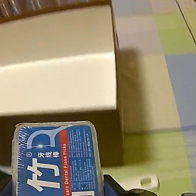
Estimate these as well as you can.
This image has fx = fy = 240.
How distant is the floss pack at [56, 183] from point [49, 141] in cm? 2
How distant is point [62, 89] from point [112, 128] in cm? 20
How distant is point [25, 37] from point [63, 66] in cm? 9
